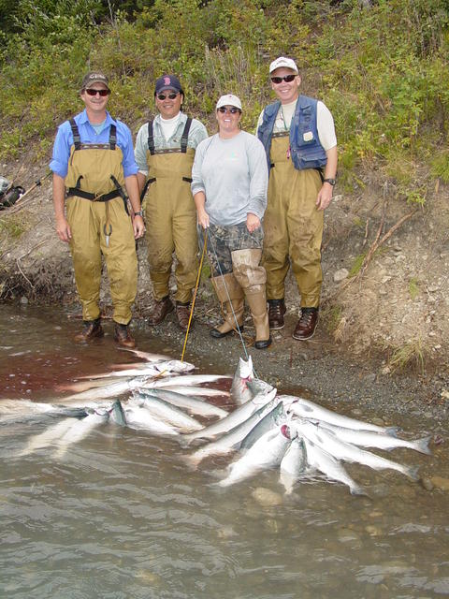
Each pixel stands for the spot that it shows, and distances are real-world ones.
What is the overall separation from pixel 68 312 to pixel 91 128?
9.05 ft

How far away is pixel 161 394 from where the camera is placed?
18.9 feet

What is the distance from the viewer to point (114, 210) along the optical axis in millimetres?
6477

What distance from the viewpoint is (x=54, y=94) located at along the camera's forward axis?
1104 centimetres

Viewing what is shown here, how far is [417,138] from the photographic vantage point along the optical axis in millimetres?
7242

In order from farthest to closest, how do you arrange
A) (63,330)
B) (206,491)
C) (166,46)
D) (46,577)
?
(166,46) > (63,330) > (206,491) > (46,577)

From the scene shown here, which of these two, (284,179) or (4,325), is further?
(4,325)

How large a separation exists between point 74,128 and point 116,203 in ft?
2.78

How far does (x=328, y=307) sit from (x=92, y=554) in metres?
3.90

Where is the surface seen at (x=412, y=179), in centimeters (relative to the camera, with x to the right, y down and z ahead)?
(208, -134, 685)

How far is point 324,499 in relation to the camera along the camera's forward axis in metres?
4.38

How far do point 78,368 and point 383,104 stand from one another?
4921 millimetres

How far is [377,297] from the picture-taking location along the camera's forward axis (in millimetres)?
6570

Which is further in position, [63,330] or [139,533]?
[63,330]

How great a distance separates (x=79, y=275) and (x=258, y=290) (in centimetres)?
197

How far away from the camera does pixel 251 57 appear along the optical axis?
945 centimetres

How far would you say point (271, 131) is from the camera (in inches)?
246

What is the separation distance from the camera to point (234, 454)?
490 centimetres

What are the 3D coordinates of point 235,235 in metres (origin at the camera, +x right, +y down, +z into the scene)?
(0.11, -0.66, 6.32)

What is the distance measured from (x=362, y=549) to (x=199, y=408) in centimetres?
212

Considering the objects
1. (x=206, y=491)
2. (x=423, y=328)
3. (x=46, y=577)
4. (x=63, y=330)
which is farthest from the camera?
(x=63, y=330)

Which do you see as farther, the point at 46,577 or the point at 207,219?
the point at 207,219

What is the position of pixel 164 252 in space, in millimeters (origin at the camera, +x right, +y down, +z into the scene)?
(-689, -539, 7039)
